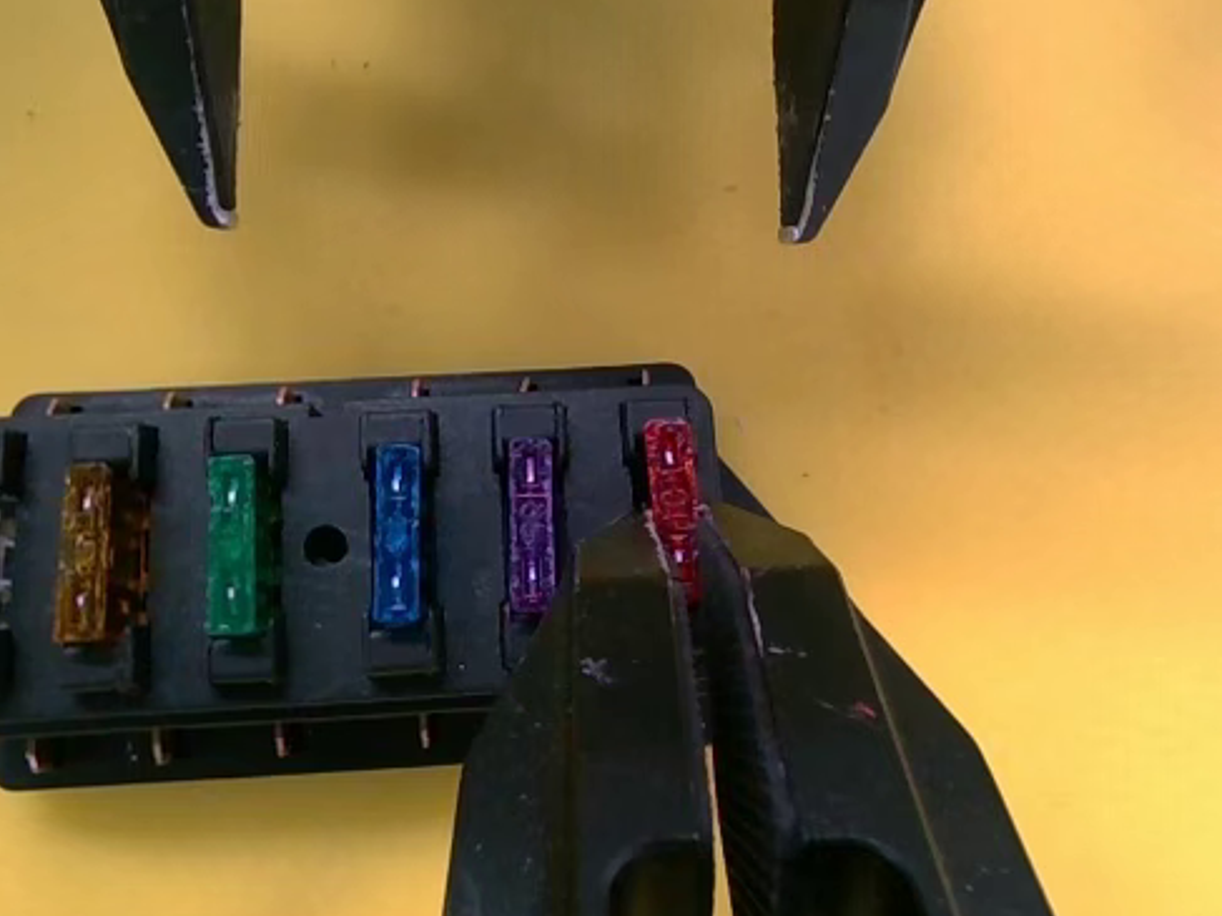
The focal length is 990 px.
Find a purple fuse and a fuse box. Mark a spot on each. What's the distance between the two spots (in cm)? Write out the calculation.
Purple fuse: at (533, 545), depth ~ 11.3 cm
Fuse box: at (209, 580), depth ~ 11.1 cm
Offset in the image plane ~ 3.7 cm
Depth offset = 11.3 - 11.1 = 0.2 cm
Distance = sqrt(offset in the image plane**2 + depth offset**2) = sqrt(3.7**2 + 0.2**2) = 3.7 cm
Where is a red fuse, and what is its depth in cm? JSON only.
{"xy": [668, 437], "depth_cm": 11.2}
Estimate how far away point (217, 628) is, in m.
0.11
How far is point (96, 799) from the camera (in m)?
0.13
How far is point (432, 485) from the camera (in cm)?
11.8
